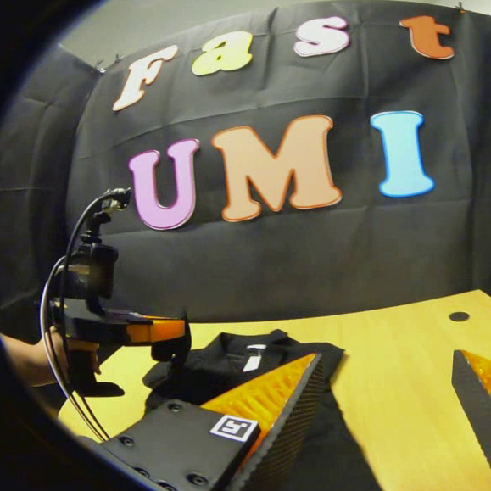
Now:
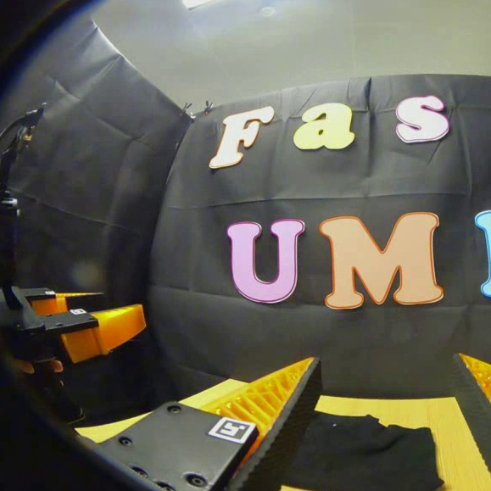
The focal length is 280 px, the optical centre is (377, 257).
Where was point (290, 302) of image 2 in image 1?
[191, 223]
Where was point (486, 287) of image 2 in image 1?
[385, 187]
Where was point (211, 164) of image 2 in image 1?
[115, 106]
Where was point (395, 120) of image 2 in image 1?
[294, 39]
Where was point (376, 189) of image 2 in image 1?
[269, 100]
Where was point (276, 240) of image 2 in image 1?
[173, 162]
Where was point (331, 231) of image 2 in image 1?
[224, 142]
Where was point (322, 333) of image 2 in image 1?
[226, 251]
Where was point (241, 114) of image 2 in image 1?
[146, 57]
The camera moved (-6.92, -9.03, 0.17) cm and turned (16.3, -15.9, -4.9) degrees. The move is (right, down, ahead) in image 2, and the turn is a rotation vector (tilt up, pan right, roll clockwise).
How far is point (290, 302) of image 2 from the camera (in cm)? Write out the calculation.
In image 1: (191, 223)
Lens distortion: too large to triangulate
Depth by eye ≈ 81.8 cm
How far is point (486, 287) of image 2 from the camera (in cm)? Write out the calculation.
In image 1: (385, 187)
Lens distortion: too large to triangulate
Depth by eye ≈ 75.8 cm
